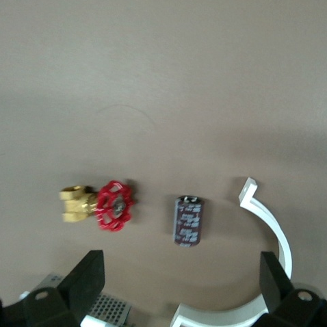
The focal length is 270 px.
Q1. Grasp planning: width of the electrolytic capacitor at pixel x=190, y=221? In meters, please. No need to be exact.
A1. Roughly 0.03 m.

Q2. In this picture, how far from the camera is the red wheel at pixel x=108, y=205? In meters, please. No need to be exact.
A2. Roughly 0.26 m.

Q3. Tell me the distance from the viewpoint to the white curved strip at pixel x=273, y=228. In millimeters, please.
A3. Roughly 266 mm.

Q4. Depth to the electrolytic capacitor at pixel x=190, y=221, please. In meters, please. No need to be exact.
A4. Roughly 0.27 m.

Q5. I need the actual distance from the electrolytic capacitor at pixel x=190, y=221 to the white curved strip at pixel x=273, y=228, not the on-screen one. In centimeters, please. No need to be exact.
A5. Roughly 8 cm.

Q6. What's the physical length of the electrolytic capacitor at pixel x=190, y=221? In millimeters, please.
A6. Roughly 52 mm.

